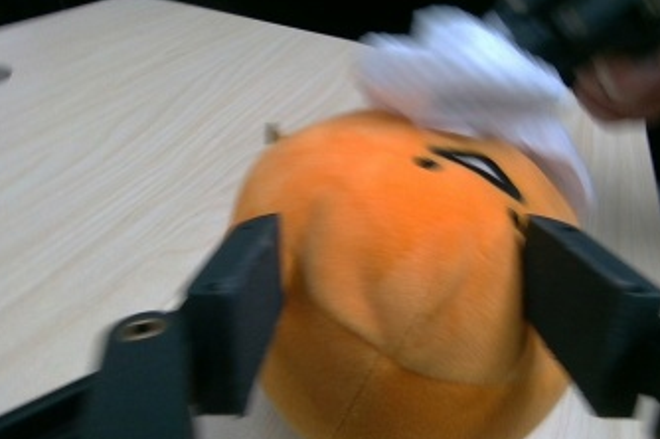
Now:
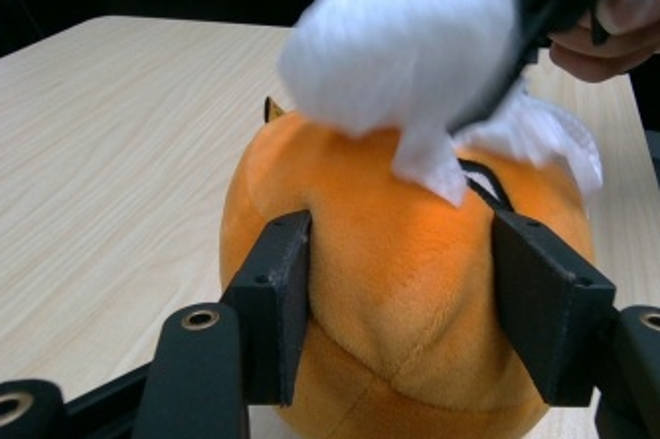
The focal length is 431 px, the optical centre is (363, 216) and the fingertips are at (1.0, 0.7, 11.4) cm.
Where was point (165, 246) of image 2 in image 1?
[179, 234]
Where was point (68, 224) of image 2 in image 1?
[81, 199]
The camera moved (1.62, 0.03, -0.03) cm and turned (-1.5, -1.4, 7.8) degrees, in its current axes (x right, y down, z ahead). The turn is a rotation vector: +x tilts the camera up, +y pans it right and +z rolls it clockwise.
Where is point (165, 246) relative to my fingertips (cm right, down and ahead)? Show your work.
Same point in image 1: (179, 234)
Lens distortion: small
With the camera's turn undone = (179, 234) rotated by (1.5, 1.4, -7.8) degrees = (195, 246)
Shift in x = 195 - 165 = 30 px
Pixels from centre = 195 - 363 = -168 px
Depth = (focal length * move right - pixels from centre * move ahead) / shift = (431 * 1.62 - (-168) * (-0.03)) / 30 = (698.22 - 5.04) / 30 = 693.18 / 30 = 23.1 cm
Right of the camera = (x - centre x) * depth / focal length = (165 - 363) * 23.1 / 431 = -10.6 cm
Down from the camera = (y - centre y) * depth / focal length = (246 - 216) * 23.1 / 431 = 1.6 cm
From the fingertips = (right, down, depth) - fingertips = (-10.6, 1.6, 23.1) - (1.0, 0.7, 11.4) = (-11.6, 0.9, 11.7) cm
Between the fingers? no
